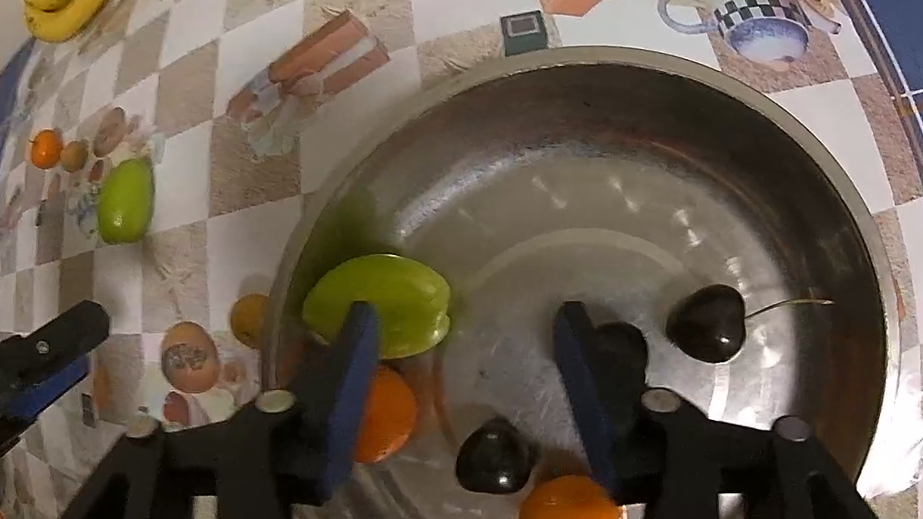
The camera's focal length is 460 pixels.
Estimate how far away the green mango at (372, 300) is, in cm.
16.9
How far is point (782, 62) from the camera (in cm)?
16.5
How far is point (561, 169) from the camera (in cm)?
18.0
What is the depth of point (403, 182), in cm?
18.2
